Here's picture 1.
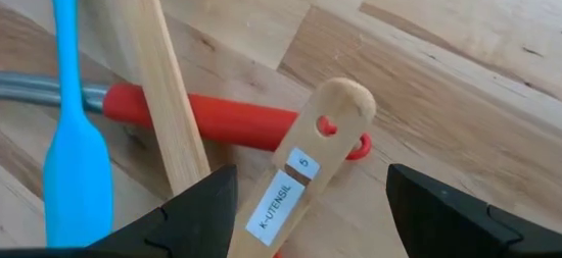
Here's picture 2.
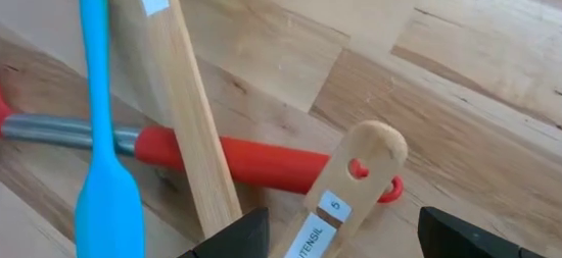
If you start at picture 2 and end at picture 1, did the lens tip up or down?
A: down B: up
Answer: A
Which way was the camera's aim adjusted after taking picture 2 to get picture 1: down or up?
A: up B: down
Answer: B
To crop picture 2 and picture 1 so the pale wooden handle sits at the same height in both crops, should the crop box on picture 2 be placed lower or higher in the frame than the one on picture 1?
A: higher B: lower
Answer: B
